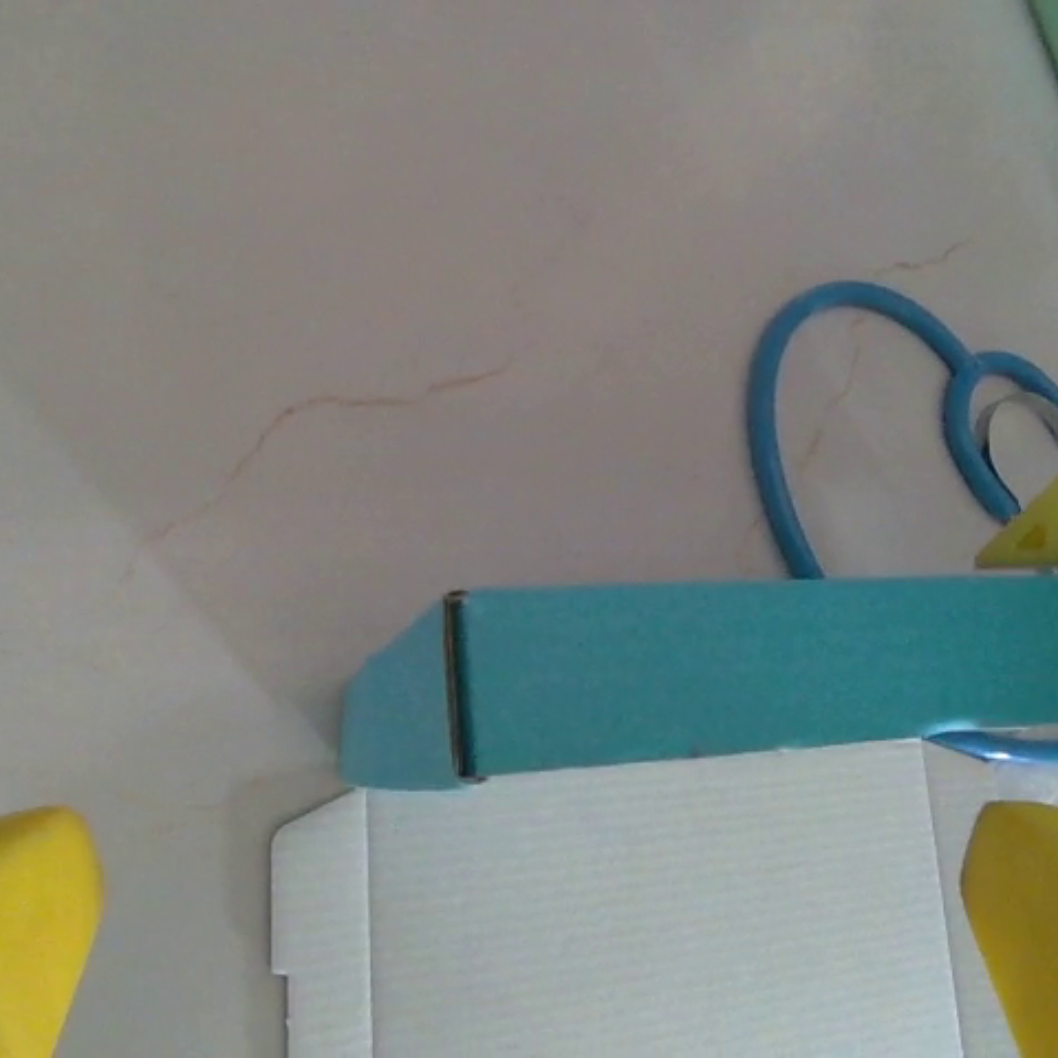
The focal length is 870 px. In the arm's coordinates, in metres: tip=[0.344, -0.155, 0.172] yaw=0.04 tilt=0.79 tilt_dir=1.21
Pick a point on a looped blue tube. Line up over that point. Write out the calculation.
Looped blue tube: pixel (765, 424)
Spot straight below the gripper: (321, 803)
Gap right in the picture ≈ 0.148 m
Gap up in the picture ≈ 0.124 m
Picture right, in the arm's axes = (cos(yaw), sin(yaw)) = (cos(0.04), sin(0.04)) = (0.999, 0.040)
Picture up, in the arm's axes = (-sin(yaw), cos(yaw)) = (-0.040, 0.999)
Move = gap right × picture right + gap up × picture up = 0.148 × (0.999, 0.040) + 0.124 × (-0.040, 0.999) = (0.143, 0.130) m
New position = tip + move = (0.344, -0.155) + (0.143, 0.130) = (0.487, -0.025) m
Length of the move = √(0.143² + 0.130²) = 0.193 m
Lined up before moving (within 0.02 m)? 0.193 ≥ 0.02, so no
